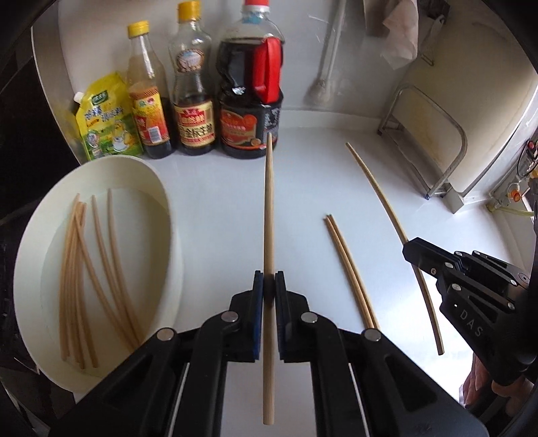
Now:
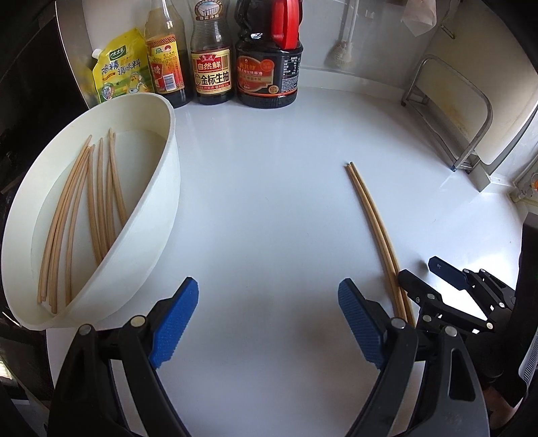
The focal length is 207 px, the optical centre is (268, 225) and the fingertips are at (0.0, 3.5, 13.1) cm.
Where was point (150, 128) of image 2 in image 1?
[142, 188]
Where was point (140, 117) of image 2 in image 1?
[133, 179]
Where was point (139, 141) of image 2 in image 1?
[133, 199]
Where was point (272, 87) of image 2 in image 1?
[254, 141]
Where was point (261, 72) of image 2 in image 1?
[243, 127]
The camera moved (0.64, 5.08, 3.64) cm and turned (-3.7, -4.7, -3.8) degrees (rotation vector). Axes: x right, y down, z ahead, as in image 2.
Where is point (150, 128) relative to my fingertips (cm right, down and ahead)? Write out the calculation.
In image 1: (142, 188)
Lens distortion: too large to triangulate
Depth ≈ 21.6 cm
Right of the camera ≈ -15.5 cm
Down from the camera ≈ -12.7 cm
From the fingertips = (right, down, depth) − fingertips = (-15.5, -12.7, 21.6) − (0.0, 3.5, 13.1) = (-15.5, -16.2, 8.5) cm
Between the fingers? no
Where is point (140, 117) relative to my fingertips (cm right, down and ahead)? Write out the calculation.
In image 1: (133, 179)
Lens distortion: too large to triangulate
Depth ≈ 20.5 cm
Right of the camera ≈ -16.9 cm
Down from the camera ≈ -14.2 cm
From the fingertips = (right, down, depth) − fingertips = (-16.9, -14.2, 20.5) − (0.0, 3.5, 13.1) = (-16.9, -17.7, 7.4) cm
Between the fingers? no
